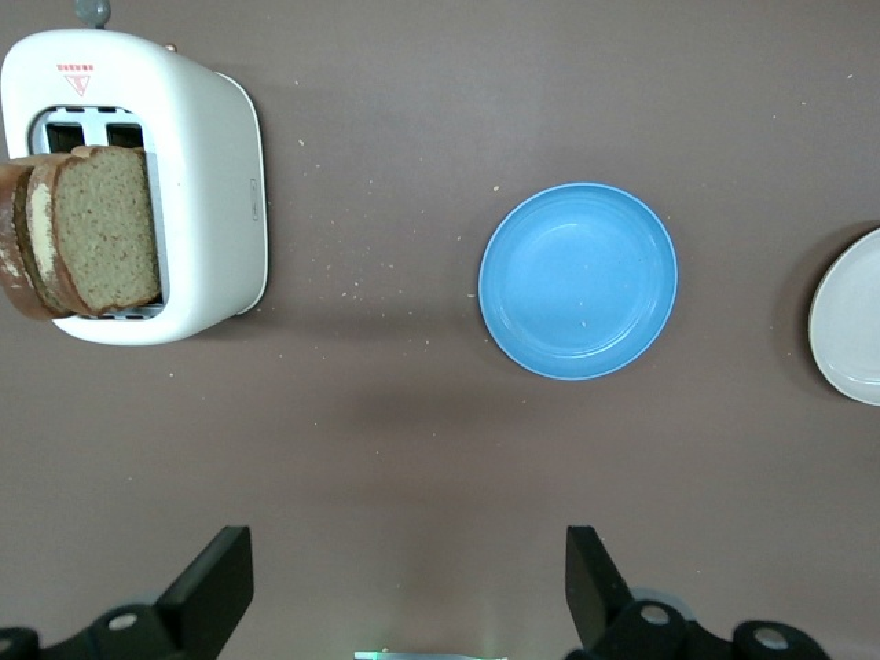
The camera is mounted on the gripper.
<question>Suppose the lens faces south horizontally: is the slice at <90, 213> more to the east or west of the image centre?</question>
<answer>east</answer>
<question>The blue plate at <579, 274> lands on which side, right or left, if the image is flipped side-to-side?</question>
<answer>left</answer>
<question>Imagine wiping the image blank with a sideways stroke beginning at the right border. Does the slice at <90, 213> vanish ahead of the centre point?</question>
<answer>no</answer>
